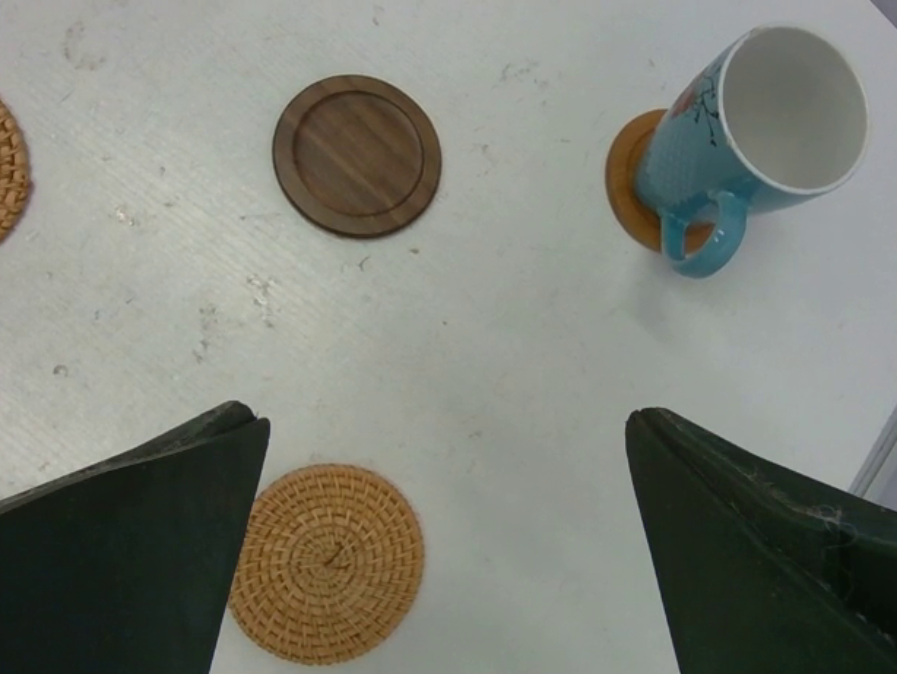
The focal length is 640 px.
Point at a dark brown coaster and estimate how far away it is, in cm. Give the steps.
Location: (358, 155)
Opposite edges: (273, 155), (440, 155)
Span in pixels = 440 − 273 = 167 px
Physical span ≈ 8.9 cm
Distance from the camera = focal length × physical span / span in pixels = 640 × 8.9 / 167 = 34.1 cm
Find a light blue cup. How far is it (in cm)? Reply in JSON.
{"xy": [758, 141], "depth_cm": 34.6}
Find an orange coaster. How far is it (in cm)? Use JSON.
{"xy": [639, 220], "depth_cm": 38.1}
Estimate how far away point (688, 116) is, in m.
0.300
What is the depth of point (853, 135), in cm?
29.8
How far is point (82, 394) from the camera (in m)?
0.301
